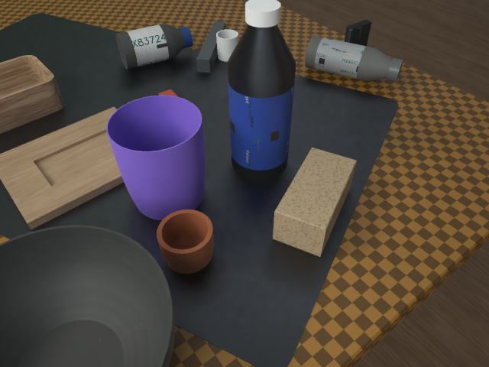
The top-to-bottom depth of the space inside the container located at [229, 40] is 0.03 metres.
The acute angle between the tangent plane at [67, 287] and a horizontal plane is 39 degrees.
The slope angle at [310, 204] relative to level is 0 degrees.
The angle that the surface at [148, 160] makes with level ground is 90 degrees.
